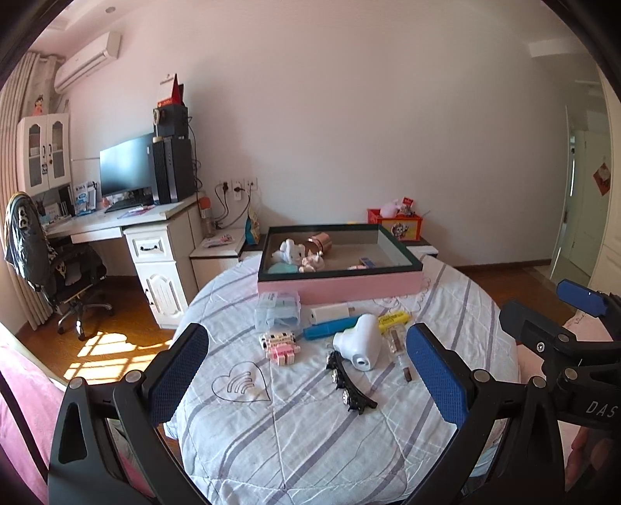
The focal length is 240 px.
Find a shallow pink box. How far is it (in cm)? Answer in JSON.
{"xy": [398, 272], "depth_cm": 37.6}
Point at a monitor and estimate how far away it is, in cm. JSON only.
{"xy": [124, 164], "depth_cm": 119.0}
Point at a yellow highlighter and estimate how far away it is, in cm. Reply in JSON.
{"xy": [395, 318], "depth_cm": 32.6}
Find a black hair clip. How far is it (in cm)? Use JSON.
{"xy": [354, 398], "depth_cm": 21.1}
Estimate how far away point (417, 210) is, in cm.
159.2
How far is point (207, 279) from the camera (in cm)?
131.4
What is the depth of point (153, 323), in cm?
131.2
